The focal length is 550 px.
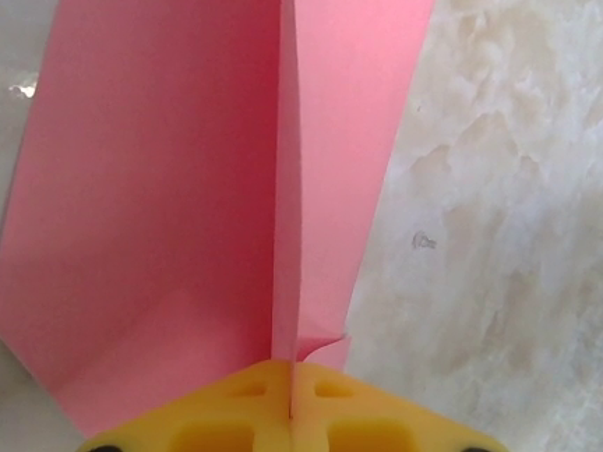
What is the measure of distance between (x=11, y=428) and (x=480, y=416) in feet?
0.65

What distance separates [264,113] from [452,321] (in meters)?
0.12

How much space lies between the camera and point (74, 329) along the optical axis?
0.10 meters

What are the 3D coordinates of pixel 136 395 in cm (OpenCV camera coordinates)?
(-3.5, 3.5, 11.6)

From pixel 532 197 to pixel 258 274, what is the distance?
143 millimetres

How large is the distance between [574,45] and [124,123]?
0.637 ft

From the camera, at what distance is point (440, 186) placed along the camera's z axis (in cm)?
17.7

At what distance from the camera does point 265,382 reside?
8.3 cm

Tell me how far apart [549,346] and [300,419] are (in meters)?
0.25

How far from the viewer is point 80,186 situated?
0.316 ft

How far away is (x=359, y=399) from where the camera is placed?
0.255 ft

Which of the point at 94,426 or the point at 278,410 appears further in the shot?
the point at 94,426

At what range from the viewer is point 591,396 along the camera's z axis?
35.7 centimetres

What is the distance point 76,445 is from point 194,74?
0.08 m

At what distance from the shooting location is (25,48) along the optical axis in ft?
0.28

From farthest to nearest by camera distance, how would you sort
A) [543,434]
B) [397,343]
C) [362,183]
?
[543,434], [397,343], [362,183]

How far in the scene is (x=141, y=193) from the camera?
0.10 m

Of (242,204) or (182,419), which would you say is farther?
(242,204)

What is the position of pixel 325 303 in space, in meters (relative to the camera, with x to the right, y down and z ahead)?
(0.007, 0.021, 0.151)

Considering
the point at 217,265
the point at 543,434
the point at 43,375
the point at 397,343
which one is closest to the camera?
the point at 43,375

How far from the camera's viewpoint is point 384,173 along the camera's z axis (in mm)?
154

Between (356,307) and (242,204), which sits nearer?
(242,204)

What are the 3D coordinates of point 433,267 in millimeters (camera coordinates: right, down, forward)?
(44, 13, 185)
